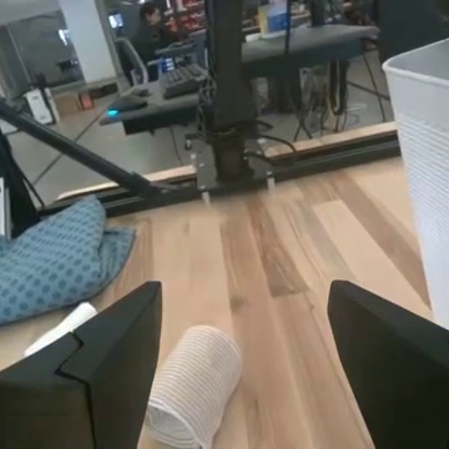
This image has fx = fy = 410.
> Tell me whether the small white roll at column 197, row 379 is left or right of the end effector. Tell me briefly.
The small white roll at column 197, row 379? left.
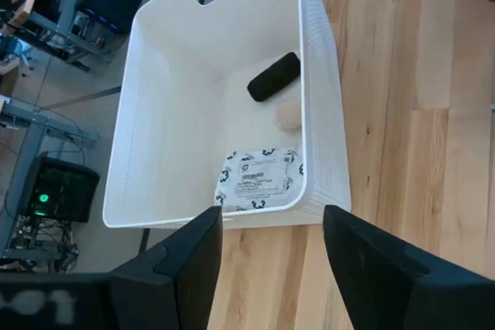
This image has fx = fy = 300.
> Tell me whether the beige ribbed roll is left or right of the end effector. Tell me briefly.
The beige ribbed roll? right.
